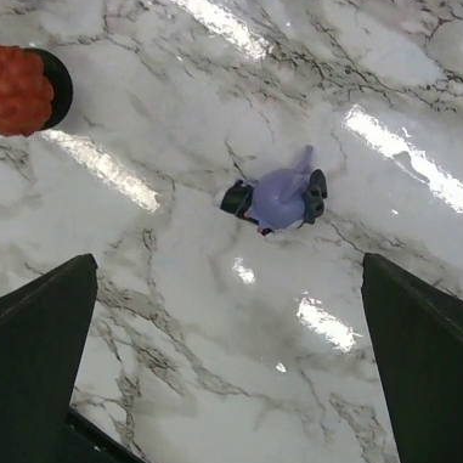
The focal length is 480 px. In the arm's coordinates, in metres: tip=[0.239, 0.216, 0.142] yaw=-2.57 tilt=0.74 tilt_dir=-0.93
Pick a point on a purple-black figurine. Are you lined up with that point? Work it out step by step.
Purple-black figurine: pixel (280, 202)
Going straight down, the gripper lands at: (247, 213)
Error right in the image ≈ 0.017 m
Error up in the image ≈ 0.008 m
Image right, in the arm's axes = (cos(yaw), sin(yaw)) = (cos(-2.57), sin(-2.57)) = (-0.841, -0.541)
Image up, in the arm's axes = (-sin(yaw), cos(yaw)) = (0.541, -0.841)
Move = error right * image right + error up * image up = 0.017 * (-0.841, -0.541) + 0.008 * (0.541, -0.841) = (-0.010, -0.016) m
Goal = tip + move = (0.239, 0.216) + (-0.010, -0.016) = (0.229, 0.200) m
Distance to move = sqrt((-0.010)^2 + (-0.016)^2) = 0.019 m
Lined up (within 0.02 m)? 0.019 < 0.02, so yes
